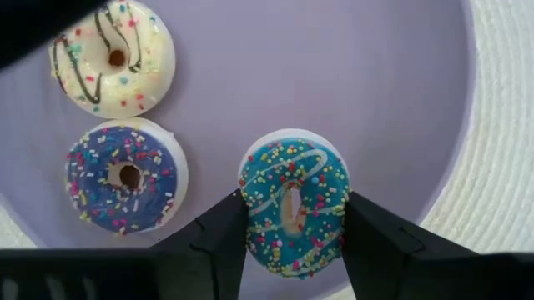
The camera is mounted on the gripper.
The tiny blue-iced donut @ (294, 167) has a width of 33 mm.
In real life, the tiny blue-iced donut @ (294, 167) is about 51 mm long.
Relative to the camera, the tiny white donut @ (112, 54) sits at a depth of 106 mm.
